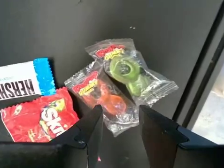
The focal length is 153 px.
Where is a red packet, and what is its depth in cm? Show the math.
Location: (39, 117)
Edge pixels: (8, 131), (73, 108)
Size in the image = √((73 − 8)² + (131 − 108)²) = 69 px
Real size ≈ 6.6 cm
Depth = focal length × real size / size in the image = 153 × 6.6 / 69 = 14.6 cm
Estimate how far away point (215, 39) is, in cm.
13.3
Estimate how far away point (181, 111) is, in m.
0.150
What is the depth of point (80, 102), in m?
0.143
